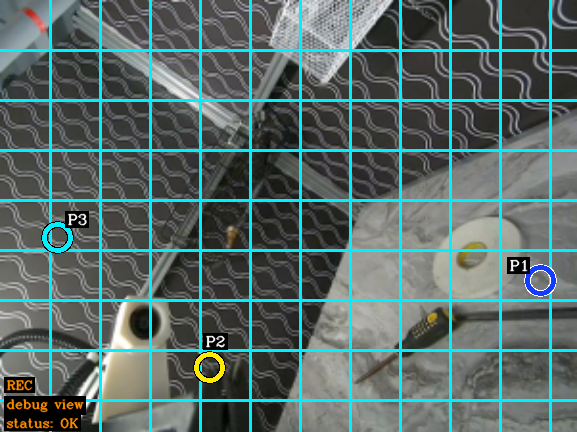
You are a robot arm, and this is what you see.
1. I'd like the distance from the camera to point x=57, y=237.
It's roughly 55.8cm from the lens.
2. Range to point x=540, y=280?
About 39.8cm from the camera.
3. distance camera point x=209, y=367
Depth: 65.1cm.
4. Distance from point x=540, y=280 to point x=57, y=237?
The distance is about 80.9cm.
